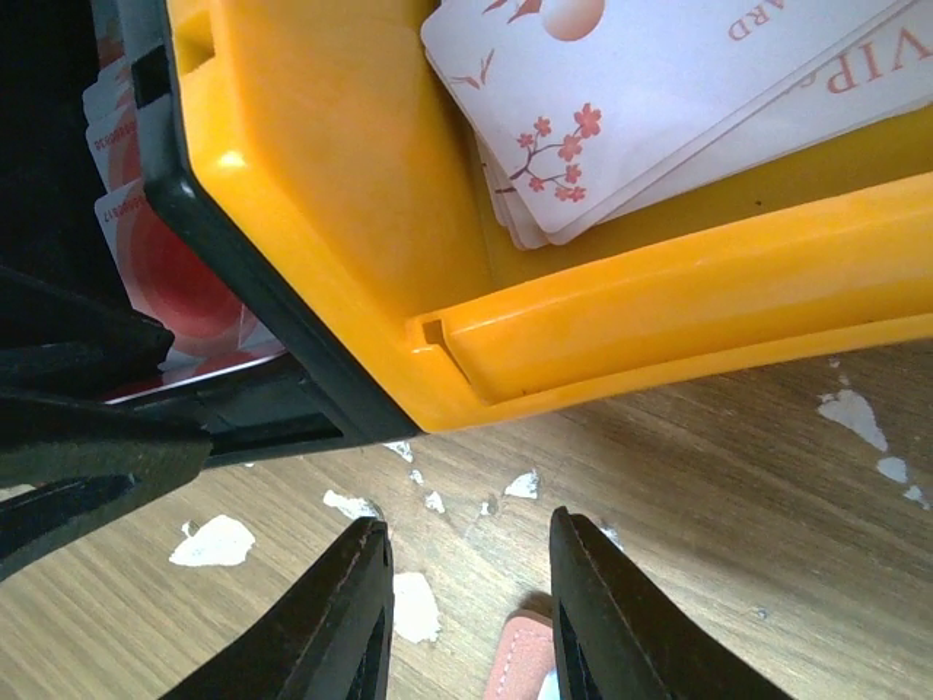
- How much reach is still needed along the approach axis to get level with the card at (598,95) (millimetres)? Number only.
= 52
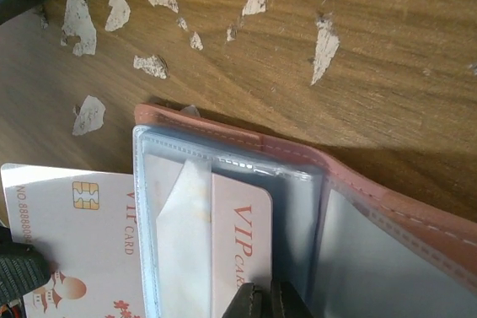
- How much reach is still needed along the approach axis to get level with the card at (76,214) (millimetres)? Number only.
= 35
